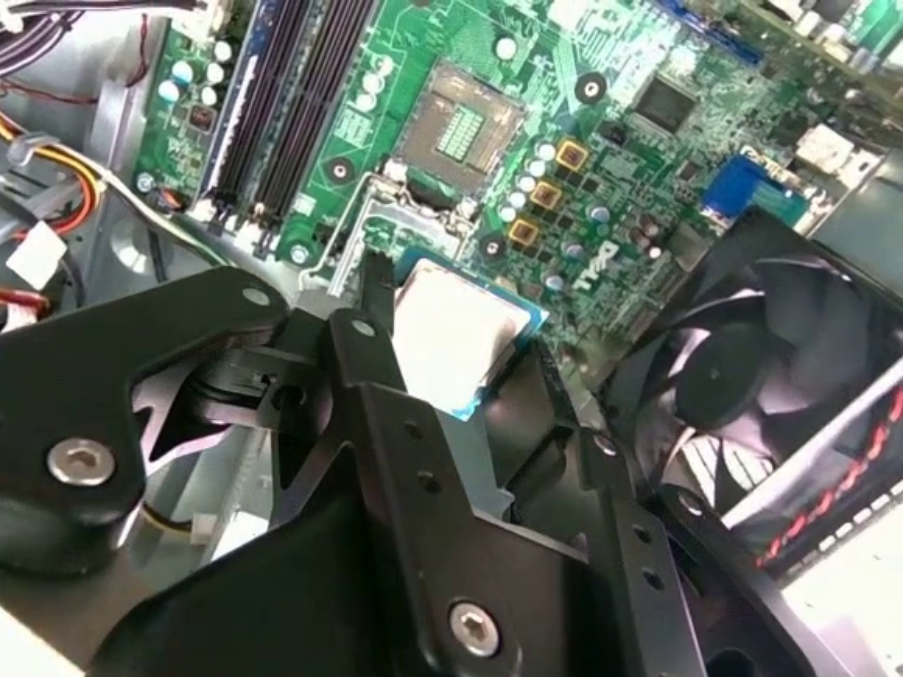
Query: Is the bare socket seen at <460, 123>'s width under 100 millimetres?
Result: Yes
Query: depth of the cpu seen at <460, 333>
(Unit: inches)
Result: 5.9 inches
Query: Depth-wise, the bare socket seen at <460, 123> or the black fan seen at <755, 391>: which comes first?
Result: The black fan
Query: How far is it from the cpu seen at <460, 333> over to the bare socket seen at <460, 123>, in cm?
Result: 13.5 centimetres
